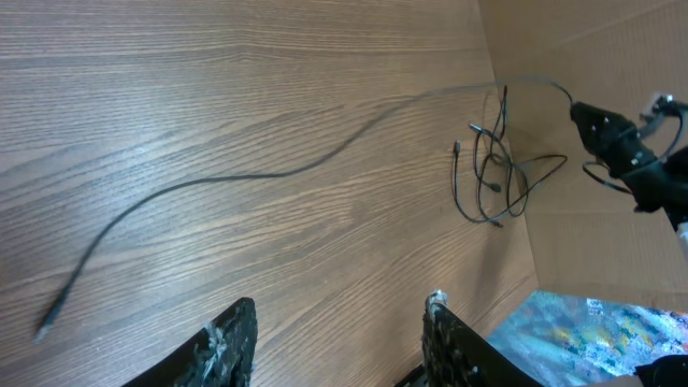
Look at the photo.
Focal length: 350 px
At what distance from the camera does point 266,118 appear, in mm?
499

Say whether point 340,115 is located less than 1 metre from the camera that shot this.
yes

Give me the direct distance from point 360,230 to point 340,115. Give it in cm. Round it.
19

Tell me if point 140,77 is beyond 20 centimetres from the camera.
yes

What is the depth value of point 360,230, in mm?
584

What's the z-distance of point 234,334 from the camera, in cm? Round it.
8

